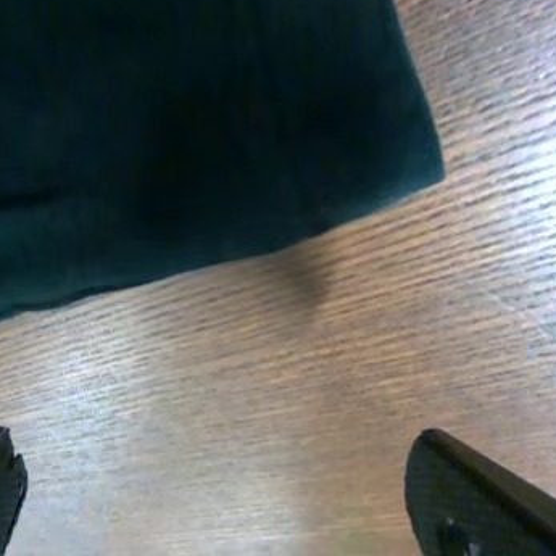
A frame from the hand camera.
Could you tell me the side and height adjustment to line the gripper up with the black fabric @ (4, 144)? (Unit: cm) left by 4.4; up by 4.9
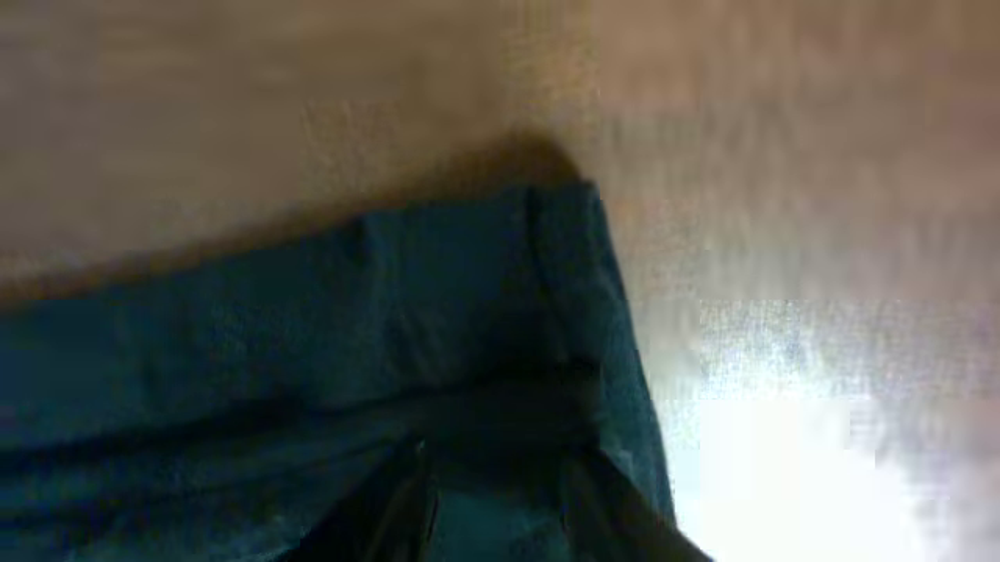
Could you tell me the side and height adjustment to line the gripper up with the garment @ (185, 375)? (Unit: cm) left by 6.2; up by 1.2
